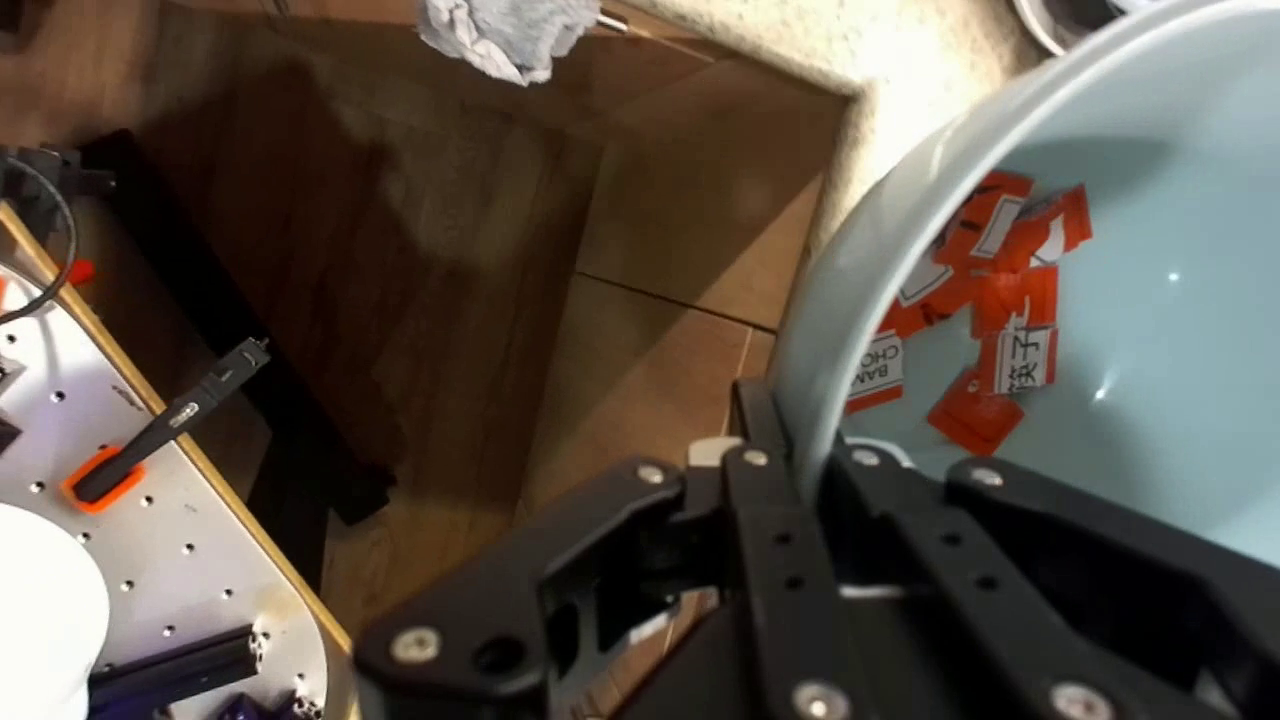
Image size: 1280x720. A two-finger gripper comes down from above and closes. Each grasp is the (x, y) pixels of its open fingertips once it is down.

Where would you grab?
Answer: [[122, 419], [171, 459]]

